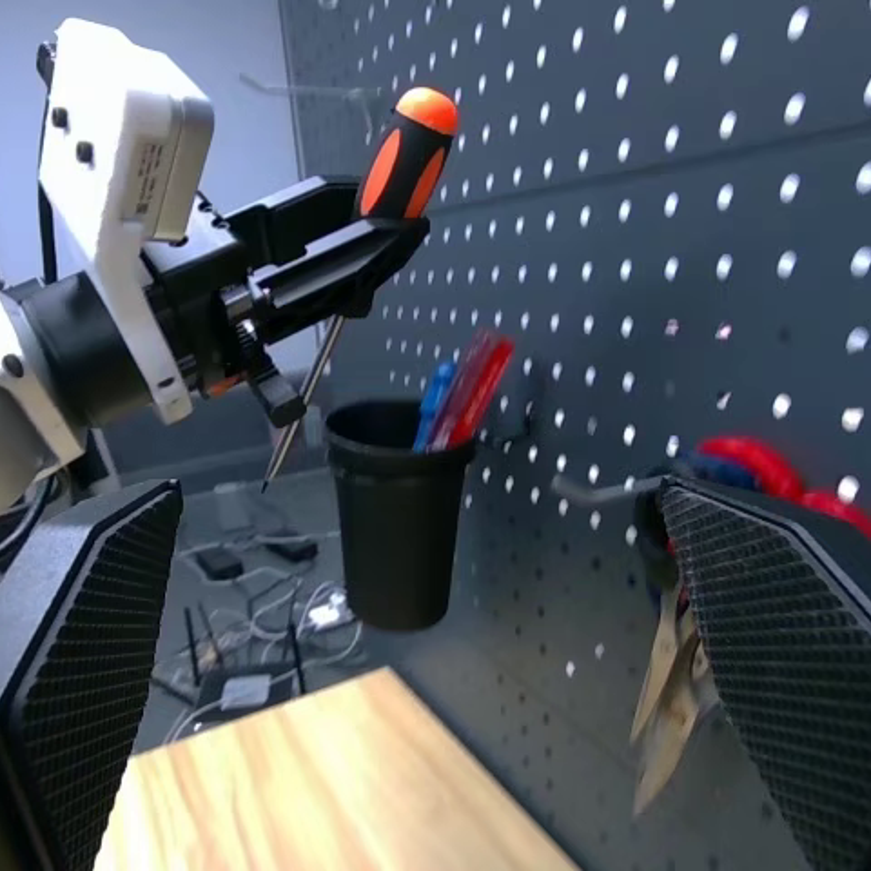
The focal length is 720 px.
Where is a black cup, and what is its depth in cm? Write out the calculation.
Pixel: (398, 494)
Endpoints: (340, 516), (458, 516)
Apparent size = 458 − 340 = 118 px
Actual size ≈ 5.9 cm
Depth = focal length × actual size ÷ apparent size = 720 × 5.9 ÷ 118 = 36.0 cm
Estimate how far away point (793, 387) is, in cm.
22.5
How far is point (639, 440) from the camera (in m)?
0.29
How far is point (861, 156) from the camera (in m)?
0.19
